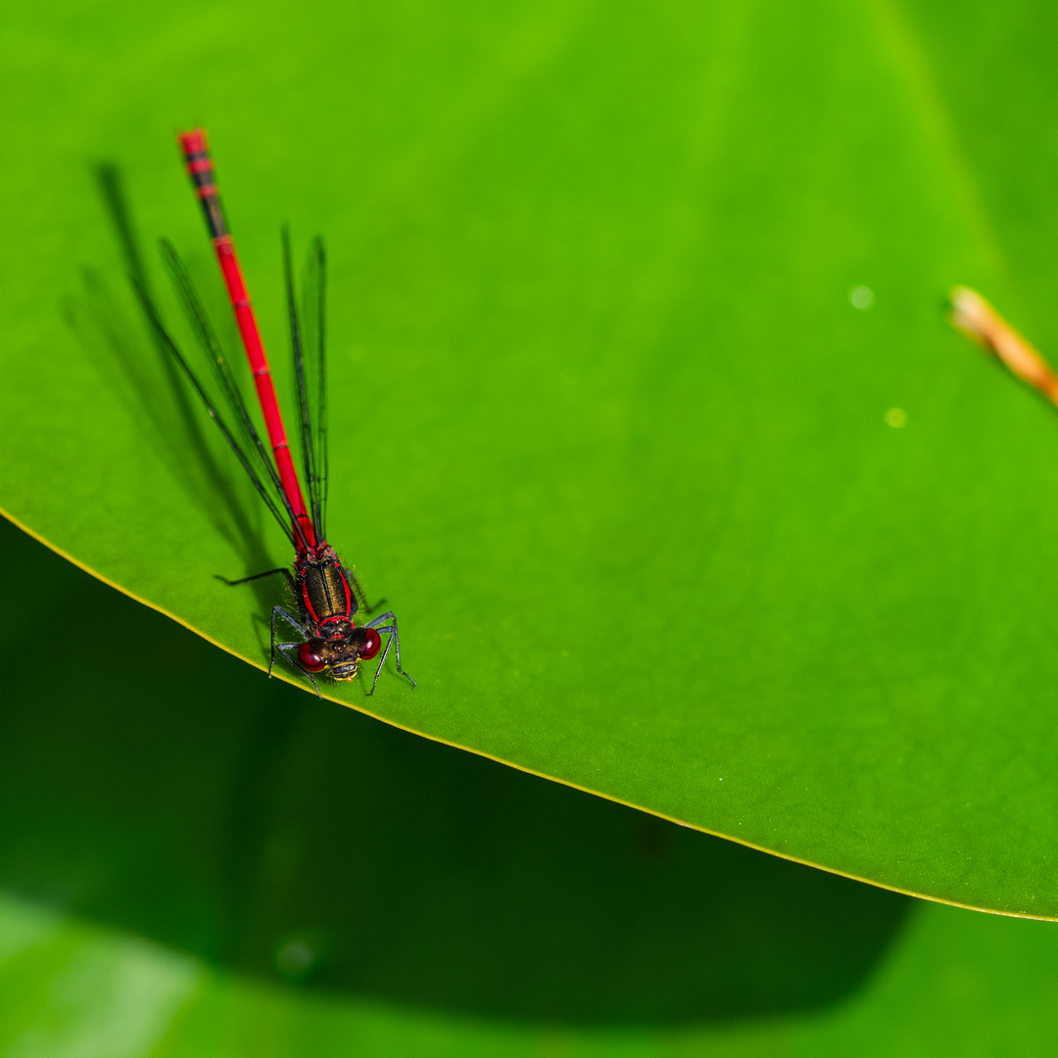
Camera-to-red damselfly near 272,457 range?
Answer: 6.8 cm.
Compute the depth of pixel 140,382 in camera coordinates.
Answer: 6.5 cm.
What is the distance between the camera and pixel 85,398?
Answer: 6.3 cm.
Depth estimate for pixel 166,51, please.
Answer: 6.8 cm.
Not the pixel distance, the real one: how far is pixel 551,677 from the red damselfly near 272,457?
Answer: 2.1 cm.
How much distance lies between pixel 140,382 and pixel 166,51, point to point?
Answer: 2.0 cm.
